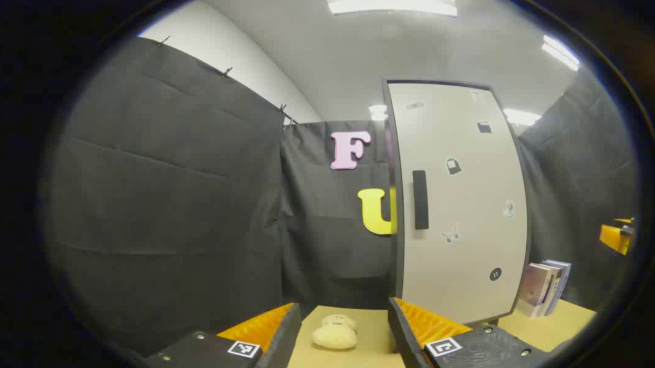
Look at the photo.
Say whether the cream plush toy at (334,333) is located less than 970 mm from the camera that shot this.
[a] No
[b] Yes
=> b
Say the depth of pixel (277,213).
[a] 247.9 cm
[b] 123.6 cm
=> b
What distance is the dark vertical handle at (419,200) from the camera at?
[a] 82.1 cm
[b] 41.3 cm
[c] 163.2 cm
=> b
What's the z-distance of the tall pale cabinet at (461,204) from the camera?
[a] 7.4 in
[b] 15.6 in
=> b
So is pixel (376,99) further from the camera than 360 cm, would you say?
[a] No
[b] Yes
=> a
